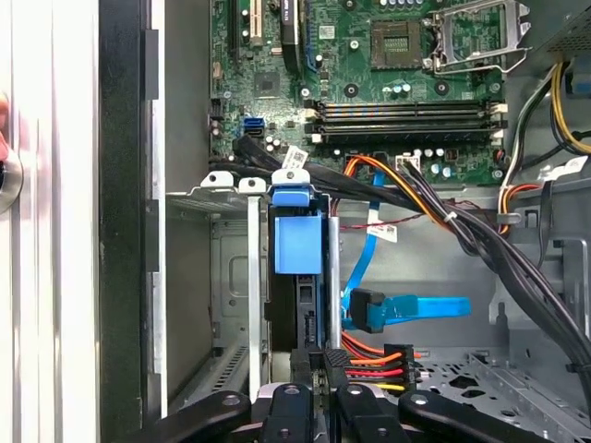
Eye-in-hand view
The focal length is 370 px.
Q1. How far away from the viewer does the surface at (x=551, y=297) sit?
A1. Depth: 206 mm.

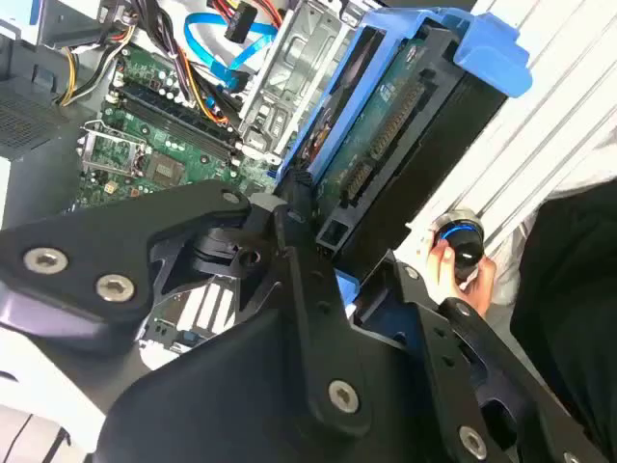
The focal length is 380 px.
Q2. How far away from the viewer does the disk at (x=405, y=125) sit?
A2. Depth: 117 mm.

